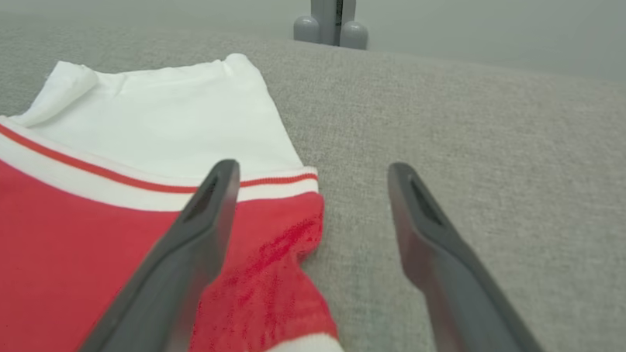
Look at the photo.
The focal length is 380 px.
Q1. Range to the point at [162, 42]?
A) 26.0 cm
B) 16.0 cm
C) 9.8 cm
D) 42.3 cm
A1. A

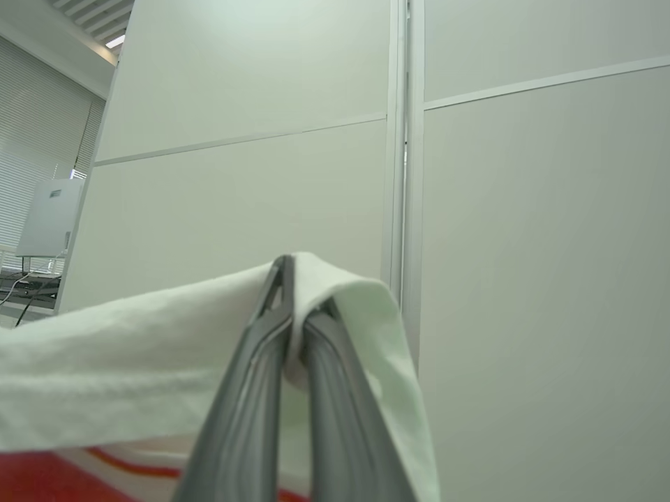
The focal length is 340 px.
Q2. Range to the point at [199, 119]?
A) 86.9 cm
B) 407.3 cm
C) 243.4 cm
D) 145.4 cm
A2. A

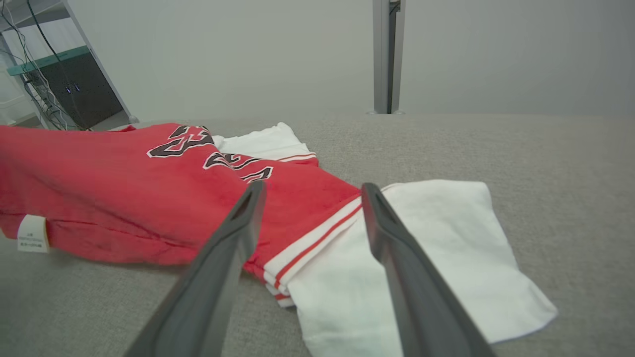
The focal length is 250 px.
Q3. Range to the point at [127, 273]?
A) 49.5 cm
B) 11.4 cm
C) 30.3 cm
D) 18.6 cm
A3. D

